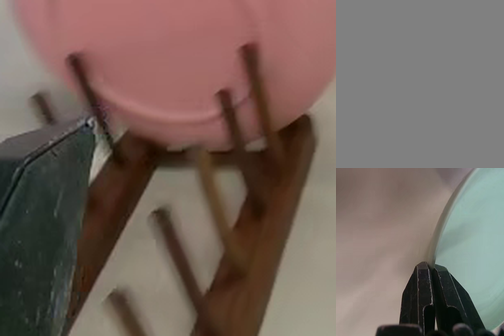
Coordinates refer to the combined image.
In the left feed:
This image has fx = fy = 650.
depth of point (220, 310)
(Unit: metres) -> 0.291 metres
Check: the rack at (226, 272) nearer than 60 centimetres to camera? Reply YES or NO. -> YES
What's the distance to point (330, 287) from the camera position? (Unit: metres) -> 0.300 metres
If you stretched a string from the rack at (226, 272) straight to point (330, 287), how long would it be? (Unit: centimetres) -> 4.9 centimetres
